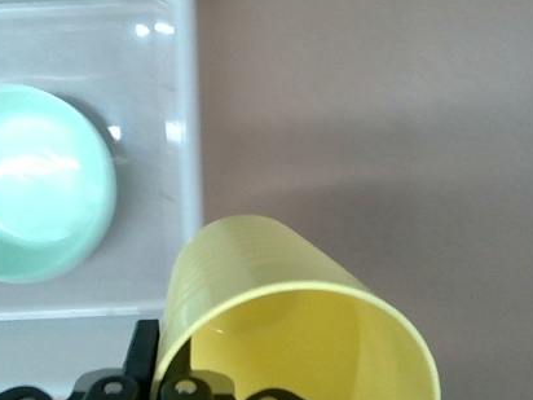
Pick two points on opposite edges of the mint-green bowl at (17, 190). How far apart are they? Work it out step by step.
True span ≈ 13.0 cm
Edges: (3, 280), (33, 88)
Span in the image = √((33 - 3)² + (280 - 88)²) = 194 px
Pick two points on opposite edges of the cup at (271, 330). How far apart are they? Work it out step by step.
True span ≈ 7.4 cm
Edges: (165, 315), (430, 353)
Span in the image = √((430 - 165)² + (353 - 315)²) = 268 px
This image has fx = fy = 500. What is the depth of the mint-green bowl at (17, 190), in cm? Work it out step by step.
Distance = focal length · true span / span in the image = 500 · 13.0 / 194 = 33.5 cm
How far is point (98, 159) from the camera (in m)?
0.345
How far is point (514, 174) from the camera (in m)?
0.357
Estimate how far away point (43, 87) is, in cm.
34.7
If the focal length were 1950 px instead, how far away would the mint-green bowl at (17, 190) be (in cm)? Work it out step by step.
Distance = focal length · true span / span in the image = 1950 · 13.0 / 194 = 130.7 cm
